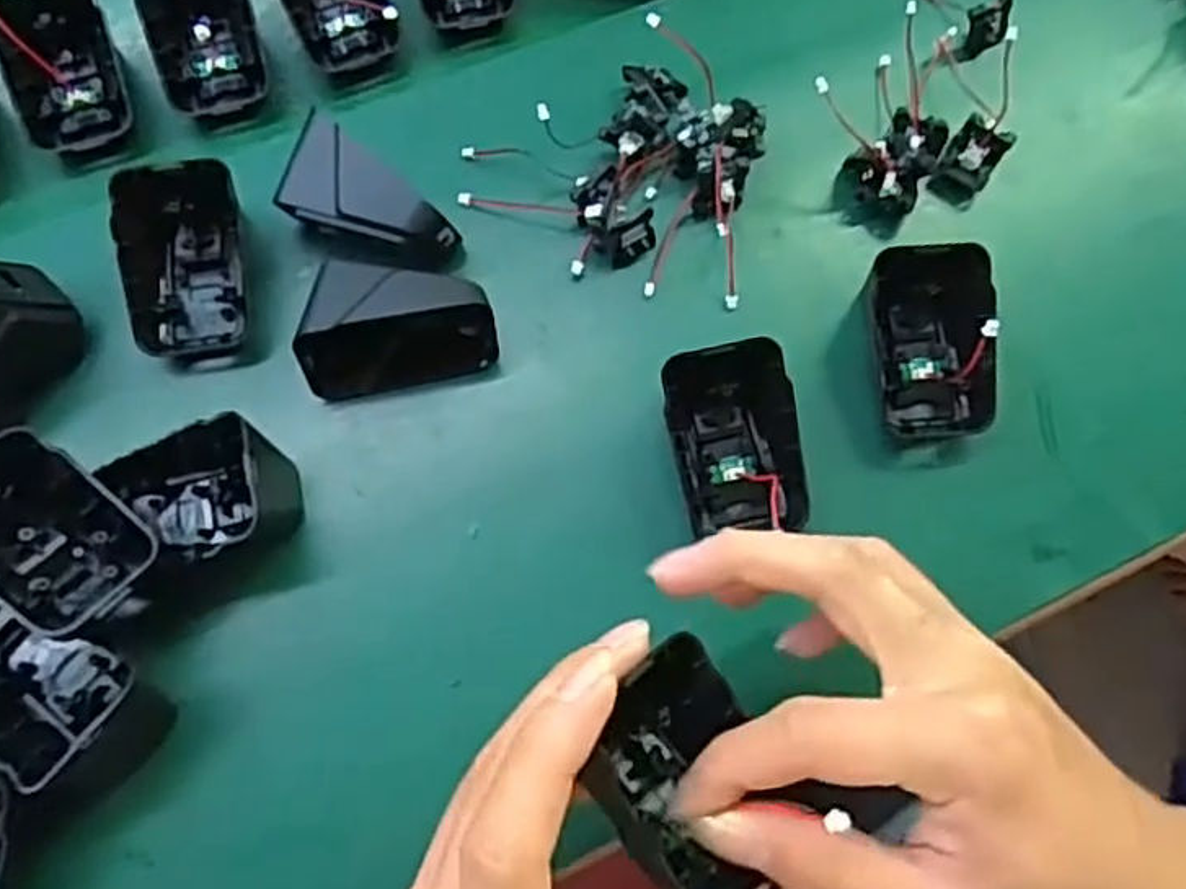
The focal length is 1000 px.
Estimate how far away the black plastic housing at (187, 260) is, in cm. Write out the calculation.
Opposite edges: (168, 163), (190, 362)
True span ≈ 7.5 cm
Apparent span = √((190 - 168)² + (362 - 163)²) = 200 px
Distance = focal length × true span / apparent span = 1000 × 7.5 / 200 = 37.5 cm
